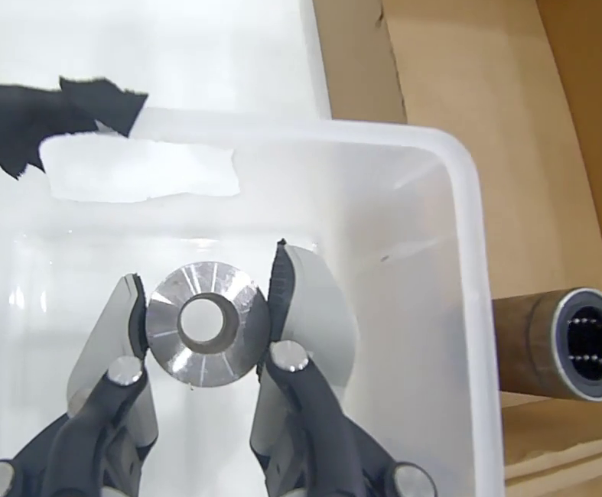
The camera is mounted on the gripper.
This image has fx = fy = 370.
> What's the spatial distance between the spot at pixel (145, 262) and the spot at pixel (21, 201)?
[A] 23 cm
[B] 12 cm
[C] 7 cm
C
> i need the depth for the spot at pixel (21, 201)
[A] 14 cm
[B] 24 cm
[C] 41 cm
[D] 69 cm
A
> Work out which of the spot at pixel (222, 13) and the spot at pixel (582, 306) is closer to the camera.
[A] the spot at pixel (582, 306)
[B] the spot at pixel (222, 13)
A
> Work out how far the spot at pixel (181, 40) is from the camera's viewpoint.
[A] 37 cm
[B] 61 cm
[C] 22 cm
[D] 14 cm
C
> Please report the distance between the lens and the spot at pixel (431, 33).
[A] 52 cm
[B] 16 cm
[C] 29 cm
C
